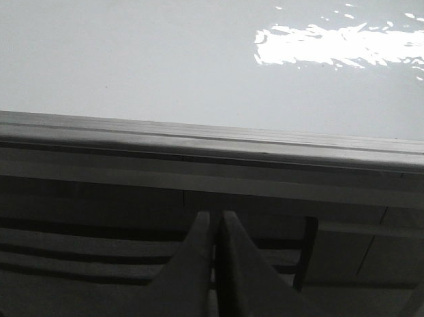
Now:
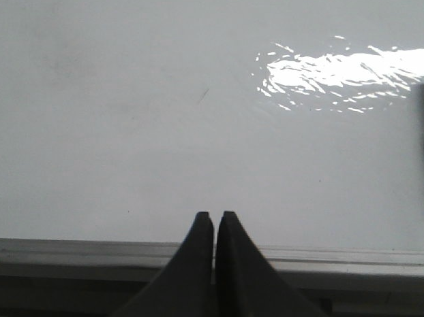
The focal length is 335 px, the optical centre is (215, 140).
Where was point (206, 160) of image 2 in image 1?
[198, 36]
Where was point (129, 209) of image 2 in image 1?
[107, 85]
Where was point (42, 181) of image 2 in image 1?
[8, 49]
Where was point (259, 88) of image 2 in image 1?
out of view
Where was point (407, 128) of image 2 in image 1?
[422, 13]
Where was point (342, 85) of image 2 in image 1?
out of view
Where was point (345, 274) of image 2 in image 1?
[342, 159]
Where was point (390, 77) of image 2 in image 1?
out of view
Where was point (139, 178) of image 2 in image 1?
[120, 52]
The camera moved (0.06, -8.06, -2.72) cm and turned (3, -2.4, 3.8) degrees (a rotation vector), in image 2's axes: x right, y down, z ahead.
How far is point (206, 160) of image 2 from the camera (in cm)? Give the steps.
Same point in image 1: (198, 36)
Lens distortion: small
Corrected for the turn = (198, 36) rotated by (-3, 2.4, -3.8) degrees = (206, 56)
Disparity in y = 56 - 160 = -104 px
Pixels from centre = 56 - 140 = -84 px
Depth = (focal length * move down - pixels from centre * move ahead) / disparity = (335 * (-8.06) - (-84) * (-2.72)) / (-104) = (-2700.1 - 228.48) / (-104) = -2928.58 / (-104) = 28.2 cm
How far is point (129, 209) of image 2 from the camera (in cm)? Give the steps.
Same point in image 1: (107, 85)
Lens distortion: small
Corrected for the turn = (107, 85) rotated by (-3, 2.4, -3.8) degrees = (120, 110)
Disparity in y = 110 - 209 = -99 px
Pixels from centre = 110 - 140 = -30 px
Depth = (focal length * move down - pixels from centre * move ahead) / disparity = (335 * (-8.06) - (-30) * (-2.72)) / (-99) = (-2700.1 - 81.6) / (-99) = -2781.7 / (-99) = 28.1 cm
